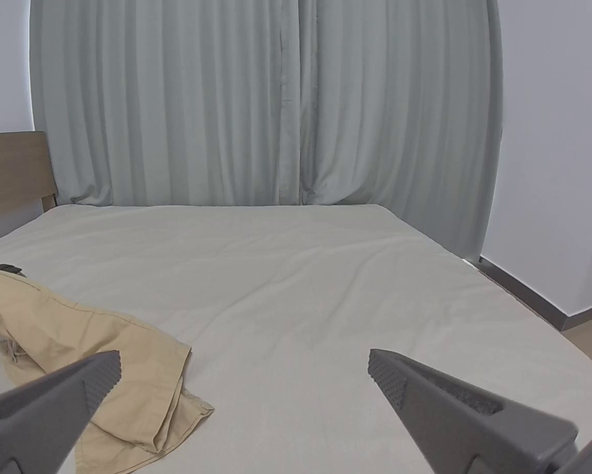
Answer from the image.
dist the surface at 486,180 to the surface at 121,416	78.4 inches.
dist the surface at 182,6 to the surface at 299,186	44.9 inches.
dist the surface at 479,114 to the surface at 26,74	105.9 inches.
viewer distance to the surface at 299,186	56.9 inches.
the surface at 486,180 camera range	60.0 inches.
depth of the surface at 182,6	38.8 inches.
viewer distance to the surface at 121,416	10.4 inches.
